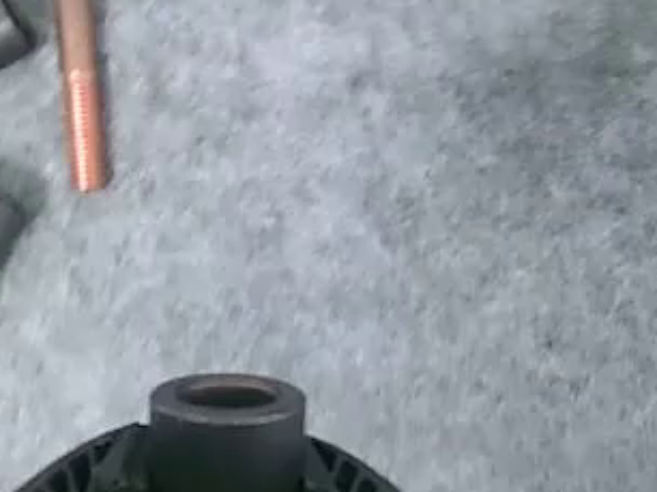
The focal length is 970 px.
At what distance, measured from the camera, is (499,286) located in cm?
25.0

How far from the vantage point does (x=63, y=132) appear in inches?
9.99

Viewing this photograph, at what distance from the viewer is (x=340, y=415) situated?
0.821ft

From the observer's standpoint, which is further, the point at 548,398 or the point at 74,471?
the point at 548,398

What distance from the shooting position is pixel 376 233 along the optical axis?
0.251m

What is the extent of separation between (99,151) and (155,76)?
0.025 m

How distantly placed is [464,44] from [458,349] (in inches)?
3.06

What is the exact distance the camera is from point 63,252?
0.253 meters

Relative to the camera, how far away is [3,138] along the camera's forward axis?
0.254 m

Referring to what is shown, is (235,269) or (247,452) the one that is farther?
(235,269)

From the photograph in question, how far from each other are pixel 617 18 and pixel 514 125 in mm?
36

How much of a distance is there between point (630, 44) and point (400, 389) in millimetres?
104

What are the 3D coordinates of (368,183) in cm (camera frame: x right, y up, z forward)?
(1.0, 1.6, 25.2)

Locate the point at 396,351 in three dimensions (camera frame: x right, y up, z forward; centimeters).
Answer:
(1.8, -2.7, 25.0)

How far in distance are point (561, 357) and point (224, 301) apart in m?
0.088

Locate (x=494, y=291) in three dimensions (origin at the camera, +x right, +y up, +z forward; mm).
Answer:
(43, -12, 250)

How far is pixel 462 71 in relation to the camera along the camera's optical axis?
0.252 meters

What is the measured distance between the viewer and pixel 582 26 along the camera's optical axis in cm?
25.1

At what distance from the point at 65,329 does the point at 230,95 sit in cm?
7.5

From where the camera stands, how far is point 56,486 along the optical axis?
116mm

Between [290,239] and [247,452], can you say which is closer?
[247,452]
